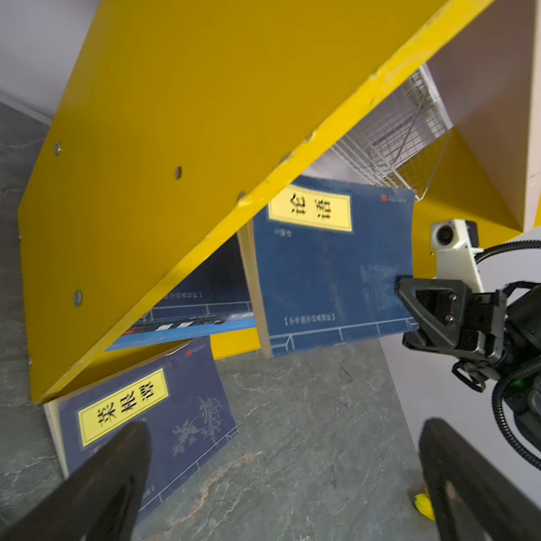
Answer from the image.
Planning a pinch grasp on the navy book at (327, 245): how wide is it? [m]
Probably around 0.124 metres.
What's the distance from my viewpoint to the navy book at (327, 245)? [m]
Close to 0.247 metres.
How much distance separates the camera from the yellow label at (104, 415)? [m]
Looks like 0.284 metres.
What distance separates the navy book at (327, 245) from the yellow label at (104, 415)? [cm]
Approximately 25.3 centimetres.
